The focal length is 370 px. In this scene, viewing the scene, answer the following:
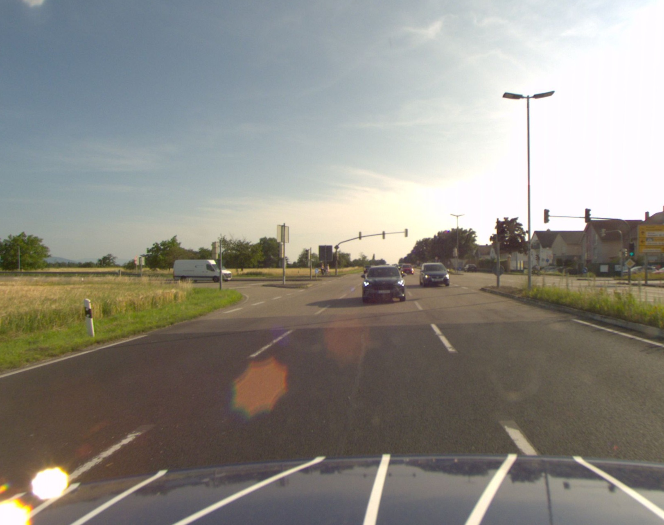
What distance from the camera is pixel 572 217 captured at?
2778 cm

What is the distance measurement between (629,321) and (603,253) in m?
74.9

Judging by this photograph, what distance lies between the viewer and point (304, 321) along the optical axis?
11896 millimetres

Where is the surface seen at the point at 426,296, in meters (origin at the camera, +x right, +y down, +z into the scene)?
(4.93, 1.73, 18.39)

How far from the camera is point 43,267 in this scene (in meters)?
87.4

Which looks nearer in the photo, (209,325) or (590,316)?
(590,316)

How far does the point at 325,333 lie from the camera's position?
9.53 metres

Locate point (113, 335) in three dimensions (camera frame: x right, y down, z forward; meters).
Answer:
(-5.84, 2.01, 11.21)

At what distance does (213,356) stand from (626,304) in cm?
977

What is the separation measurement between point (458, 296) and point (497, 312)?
20.4 feet

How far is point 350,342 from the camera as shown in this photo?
27.2 feet

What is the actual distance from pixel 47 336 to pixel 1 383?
548 cm

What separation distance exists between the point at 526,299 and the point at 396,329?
7240 millimetres

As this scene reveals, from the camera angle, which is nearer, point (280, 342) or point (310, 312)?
point (280, 342)

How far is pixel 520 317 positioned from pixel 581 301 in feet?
6.45

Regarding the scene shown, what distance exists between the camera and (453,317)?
1092 centimetres

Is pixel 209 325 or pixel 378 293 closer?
pixel 209 325

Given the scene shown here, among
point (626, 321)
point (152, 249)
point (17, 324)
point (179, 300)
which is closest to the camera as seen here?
point (626, 321)

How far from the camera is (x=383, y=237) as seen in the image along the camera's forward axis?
54054mm

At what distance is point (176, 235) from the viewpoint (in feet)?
274

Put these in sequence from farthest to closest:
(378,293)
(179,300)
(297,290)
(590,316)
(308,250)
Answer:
(308,250) → (297,290) → (179,300) → (378,293) → (590,316)

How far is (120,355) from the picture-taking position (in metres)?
8.57

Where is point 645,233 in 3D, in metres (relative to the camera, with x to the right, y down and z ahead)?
(25.06, -2.33, 26.29)
